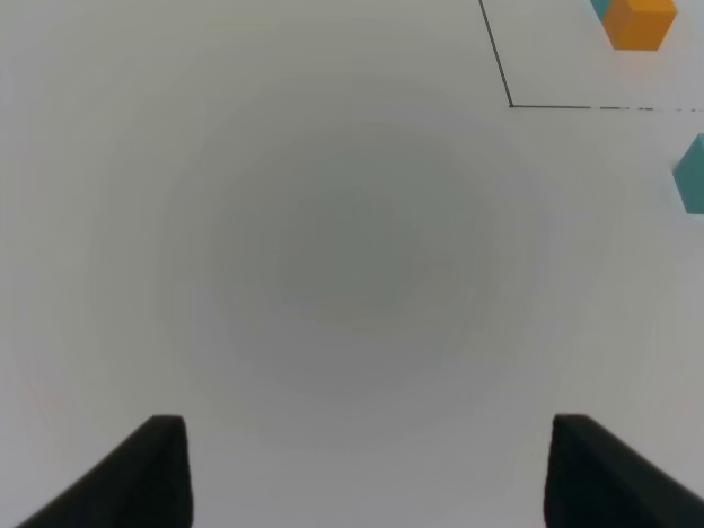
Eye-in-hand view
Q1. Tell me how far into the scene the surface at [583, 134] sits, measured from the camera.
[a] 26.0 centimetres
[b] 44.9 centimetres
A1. b

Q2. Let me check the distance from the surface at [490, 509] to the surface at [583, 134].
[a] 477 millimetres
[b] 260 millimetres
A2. b

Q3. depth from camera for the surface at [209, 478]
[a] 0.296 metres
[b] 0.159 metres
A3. a

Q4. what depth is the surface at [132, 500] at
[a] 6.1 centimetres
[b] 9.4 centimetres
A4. b

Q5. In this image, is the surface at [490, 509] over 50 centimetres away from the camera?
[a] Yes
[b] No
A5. b

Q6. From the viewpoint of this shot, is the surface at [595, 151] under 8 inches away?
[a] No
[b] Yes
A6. a

